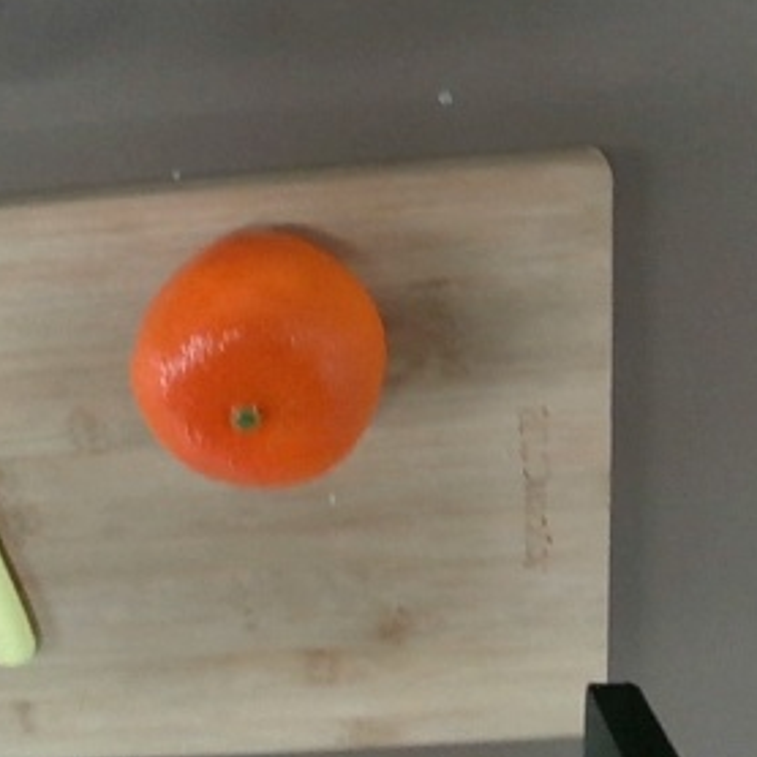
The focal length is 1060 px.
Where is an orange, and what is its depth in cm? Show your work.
Position in the image: (260, 363)
Endpoints: (172, 452), (351, 273)
Size in pixels = √((351 - 172)² + (452 - 273)²) = 253 px
Actual size ≈ 7.4 cm
Depth = focal length × actual size / size in pixels = 1060 × 7.4 / 253 = 31.0 cm
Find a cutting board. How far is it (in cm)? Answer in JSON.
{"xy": [409, 597], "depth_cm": 39.2}
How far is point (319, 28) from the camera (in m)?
0.319
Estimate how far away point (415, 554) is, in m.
0.383
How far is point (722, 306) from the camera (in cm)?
35.4
